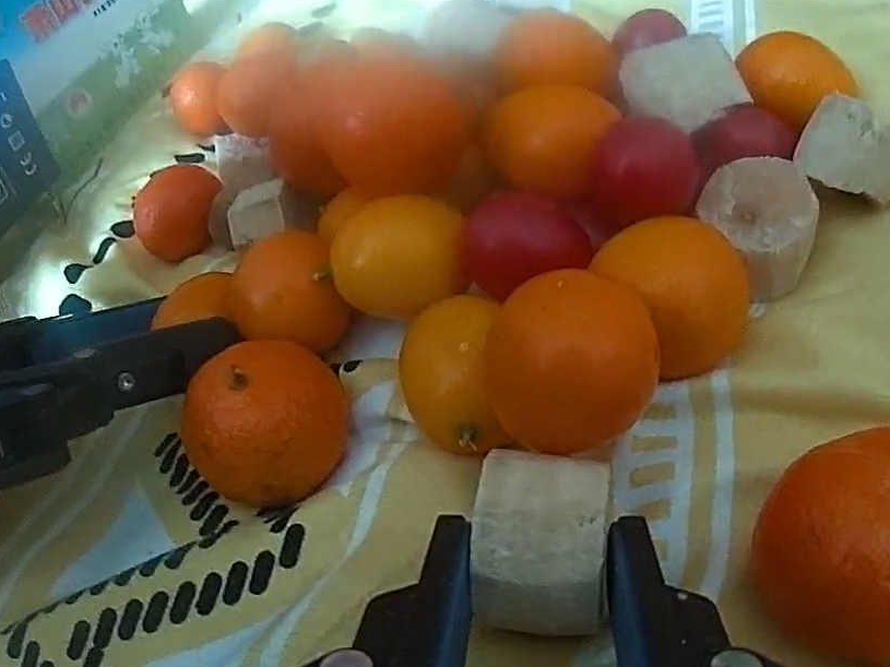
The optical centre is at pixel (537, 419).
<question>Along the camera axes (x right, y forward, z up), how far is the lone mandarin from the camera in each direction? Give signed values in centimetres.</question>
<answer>(5.4, 9.2, -2.6)</answer>
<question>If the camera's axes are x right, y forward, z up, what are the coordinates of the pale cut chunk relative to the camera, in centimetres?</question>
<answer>(0.2, 11.0, -3.0)</answer>
